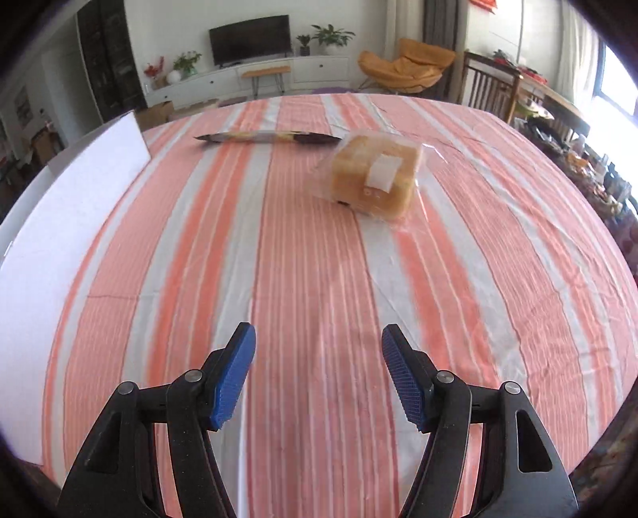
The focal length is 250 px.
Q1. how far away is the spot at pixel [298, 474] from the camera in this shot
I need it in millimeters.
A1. ~97 mm

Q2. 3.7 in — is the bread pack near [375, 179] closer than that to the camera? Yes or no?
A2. no

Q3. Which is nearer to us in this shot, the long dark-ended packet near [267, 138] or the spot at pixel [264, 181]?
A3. the spot at pixel [264, 181]

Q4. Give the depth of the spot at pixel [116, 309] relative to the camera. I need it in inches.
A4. ~6.3 in

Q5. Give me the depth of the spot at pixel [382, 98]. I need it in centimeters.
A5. ~44.4 cm

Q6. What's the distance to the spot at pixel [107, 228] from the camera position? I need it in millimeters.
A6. ~228 mm

